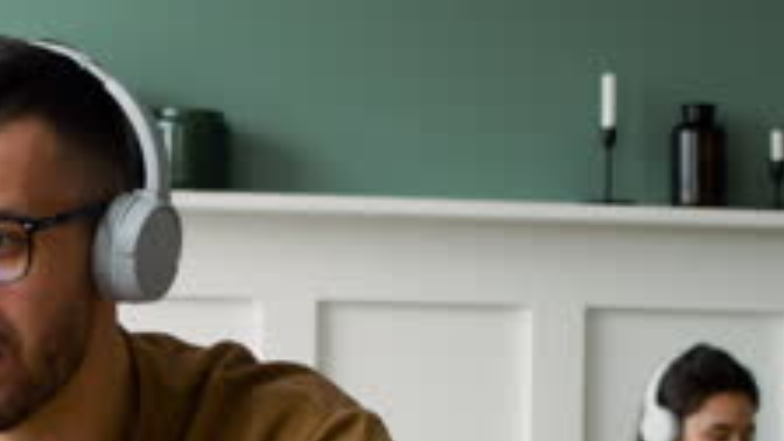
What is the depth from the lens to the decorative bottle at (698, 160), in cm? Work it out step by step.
Edge pixels: (698, 101), (698, 206)
Real span parallel to the image plane ≈ 18.9 cm
Span in the image = 206 − 101 = 105 px
Focal length ≈ 2380 px
Distance = focal length × real span ÷ span in the image = 2380 × 18.9 ÷ 105 = 428.4 cm
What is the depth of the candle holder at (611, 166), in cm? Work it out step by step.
Edge pixels: (602, 130), (616, 204)
Real span parallel to the image plane ≈ 13.7 cm
Span in the image = √((616 − 602)² + (204 − 130)²) = 75 px
Distance = focal length × real span ÷ span in the image = 2380 × 13.7 ÷ 75 = 434.7 cm
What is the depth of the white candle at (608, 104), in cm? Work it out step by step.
Edge pixels: (607, 71), (607, 130)
Real span parallel to the image plane ≈ 10.6 cm
Span in the image = 130 − 71 = 59 px
Distance = focal length × real span ÷ span in the image = 2380 × 10.6 ÷ 59 = 427.6 cm
